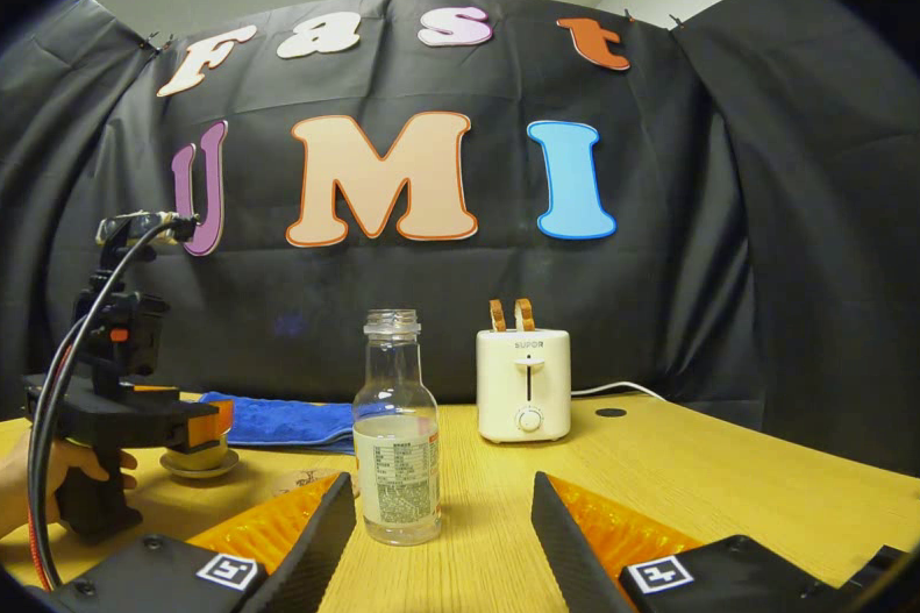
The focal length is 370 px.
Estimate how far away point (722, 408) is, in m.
0.719
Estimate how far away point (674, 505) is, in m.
0.263
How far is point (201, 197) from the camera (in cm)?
64.6
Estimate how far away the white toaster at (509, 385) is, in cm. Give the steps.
True size ≈ 12.8 cm
Opposite edges: (477, 386), (570, 384)
Size in pixels = sqrt((570 - 477)^2 + (386 - 384)^2) = 93 px
Distance from the camera = focal length * true size / size in pixels = 370 * 12.8 / 93 = 50.9 cm
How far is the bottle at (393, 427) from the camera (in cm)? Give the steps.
True size ≈ 5.9 cm
Opposite edges: (354, 428), (438, 426)
Size in pixels = sqrt((438 - 354)^2 + (428 - 426)^2) = 84 px
Distance from the camera = focal length * true size / size in pixels = 370 * 5.9 / 84 = 26.0 cm
